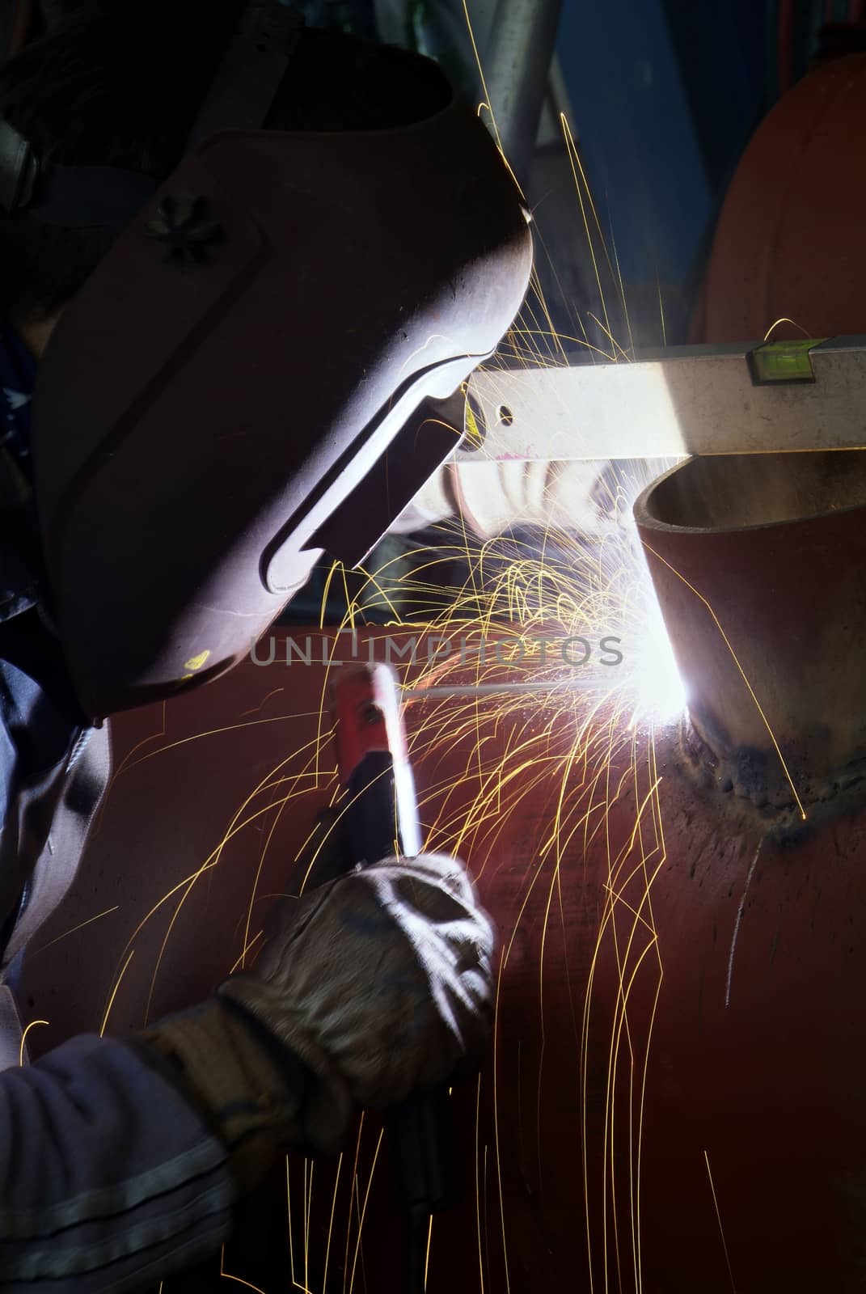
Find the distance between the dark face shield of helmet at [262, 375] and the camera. 0.713 metres
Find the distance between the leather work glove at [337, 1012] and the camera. 0.728 metres
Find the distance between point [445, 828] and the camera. 0.893 metres
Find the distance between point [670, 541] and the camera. 0.760 metres
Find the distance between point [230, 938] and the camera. 0.889 metres
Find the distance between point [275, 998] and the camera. 0.739 metres
